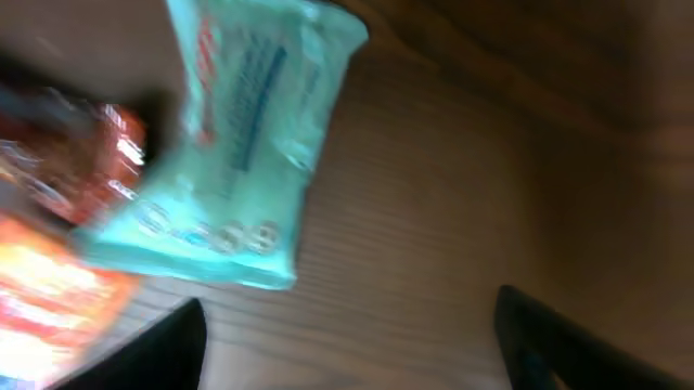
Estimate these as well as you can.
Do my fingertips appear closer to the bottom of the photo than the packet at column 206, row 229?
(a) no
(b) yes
b
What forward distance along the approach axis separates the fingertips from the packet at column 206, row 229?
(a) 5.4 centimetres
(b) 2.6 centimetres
a
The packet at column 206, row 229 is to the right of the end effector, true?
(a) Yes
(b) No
b
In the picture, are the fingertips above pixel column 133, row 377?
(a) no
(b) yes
b
